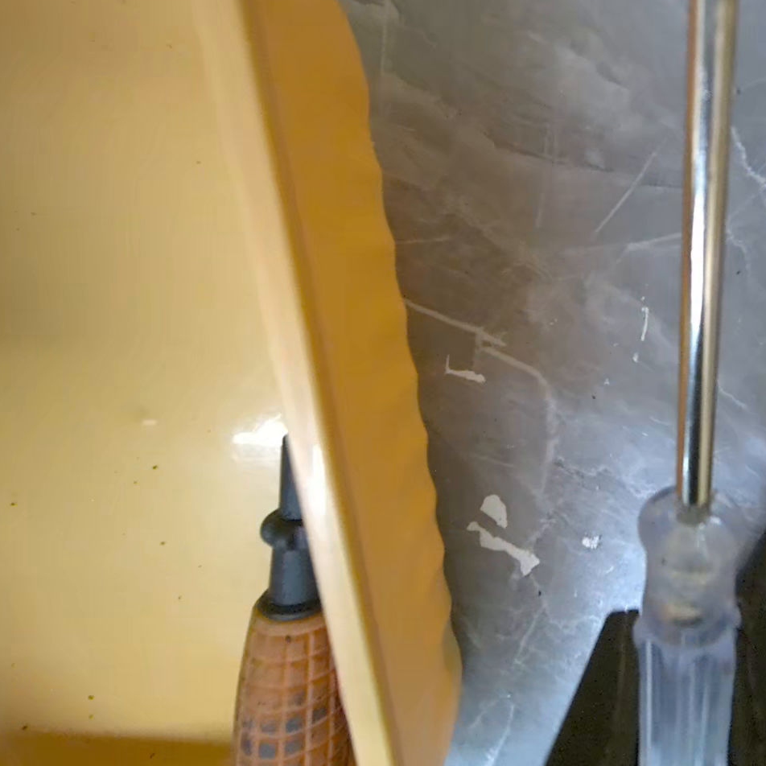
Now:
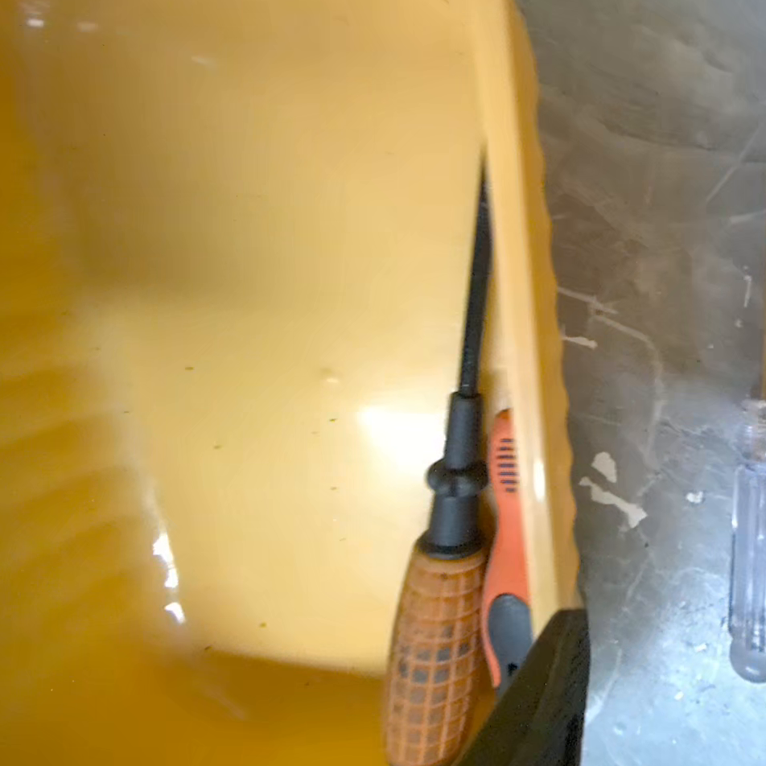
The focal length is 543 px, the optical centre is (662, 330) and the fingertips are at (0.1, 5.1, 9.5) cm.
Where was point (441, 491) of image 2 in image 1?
[278, 545]
